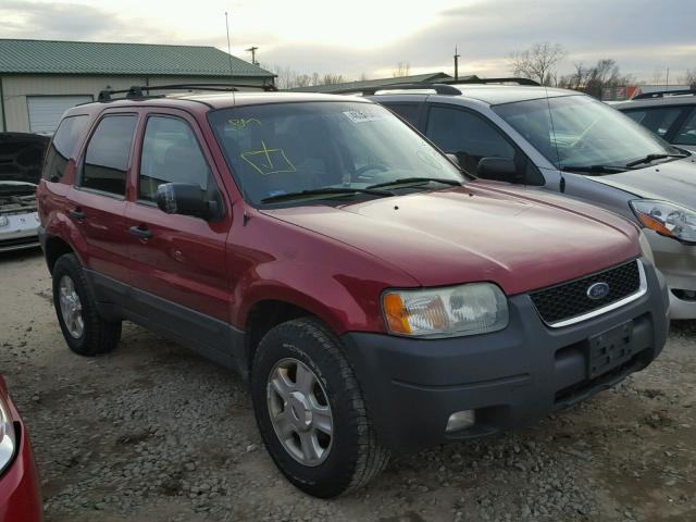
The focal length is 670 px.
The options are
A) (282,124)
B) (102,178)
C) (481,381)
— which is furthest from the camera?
(102,178)

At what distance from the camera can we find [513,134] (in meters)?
5.35

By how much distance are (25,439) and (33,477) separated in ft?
0.52

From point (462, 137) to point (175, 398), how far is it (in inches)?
127

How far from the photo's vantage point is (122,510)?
2984 mm

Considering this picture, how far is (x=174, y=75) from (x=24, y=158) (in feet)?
95.9

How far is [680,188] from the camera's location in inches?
193

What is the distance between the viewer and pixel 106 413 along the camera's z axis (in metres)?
3.99

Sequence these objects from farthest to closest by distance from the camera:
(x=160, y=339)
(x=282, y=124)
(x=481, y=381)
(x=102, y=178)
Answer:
1. (x=160, y=339)
2. (x=102, y=178)
3. (x=282, y=124)
4. (x=481, y=381)

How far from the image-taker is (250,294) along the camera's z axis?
121 inches

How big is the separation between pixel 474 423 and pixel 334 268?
2.70 feet

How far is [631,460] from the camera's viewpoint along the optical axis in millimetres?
3189

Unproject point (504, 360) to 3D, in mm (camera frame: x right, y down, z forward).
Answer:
(577, 368, 2486)

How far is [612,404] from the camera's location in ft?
12.4

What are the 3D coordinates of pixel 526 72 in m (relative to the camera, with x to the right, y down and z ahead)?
(10.58, -11.16, 39.75)

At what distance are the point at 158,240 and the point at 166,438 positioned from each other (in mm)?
1078

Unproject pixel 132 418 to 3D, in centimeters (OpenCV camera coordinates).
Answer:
(-126, 92, 392)

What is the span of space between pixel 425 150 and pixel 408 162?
0.31 metres

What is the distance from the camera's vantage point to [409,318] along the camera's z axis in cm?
250

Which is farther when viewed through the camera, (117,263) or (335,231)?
(117,263)

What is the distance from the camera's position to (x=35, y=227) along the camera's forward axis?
8.66 metres

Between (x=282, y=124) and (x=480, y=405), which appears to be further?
(x=282, y=124)
